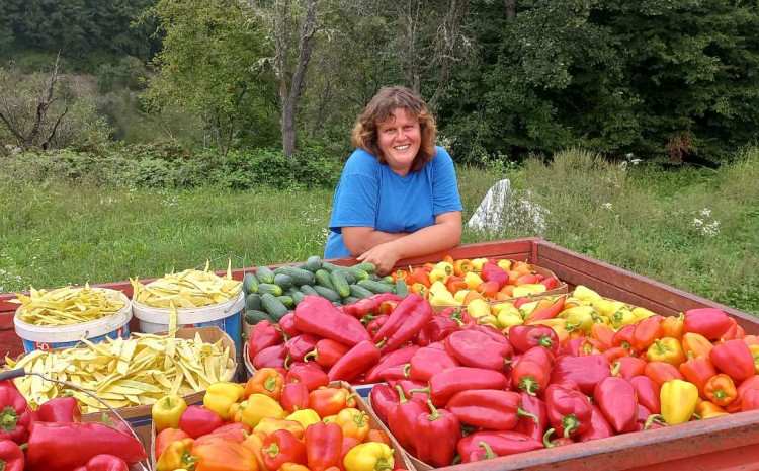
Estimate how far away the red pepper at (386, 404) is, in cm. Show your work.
Edges: (386, 383), (386, 425)
Real size ≈ 14.9 cm
Apparent size = 425 - 383 = 42 px
Focal length ≈ 630 px
Depth = focal length * real size / apparent size = 630 * 14.9 / 42 = 223.5 cm
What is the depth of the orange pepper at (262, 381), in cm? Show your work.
Edges: (246, 383), (284, 383)
Real size ≈ 14.2 cm
Apparent size = 284 - 246 = 38 px
Depth = focal length * real size / apparent size = 630 * 14.2 / 38 = 235.4 cm
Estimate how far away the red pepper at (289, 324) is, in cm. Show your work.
Edges: (285, 314), (292, 337)
Real size ≈ 10.7 cm
Apparent size = sqrt((292 - 285)^2 + (337 - 314)^2) = 24 px
Depth = focal length * real size / apparent size = 630 * 10.7 / 24 = 280.9 cm
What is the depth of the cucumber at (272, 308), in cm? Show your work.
Edges: (262, 293), (282, 317)
Real size ≈ 15.4 cm
Apparent size = sqrt((282 - 262)^2 + (317 - 293)^2) = 31 px
Depth = focal length * real size / apparent size = 630 * 15.4 / 31 = 313.0 cm
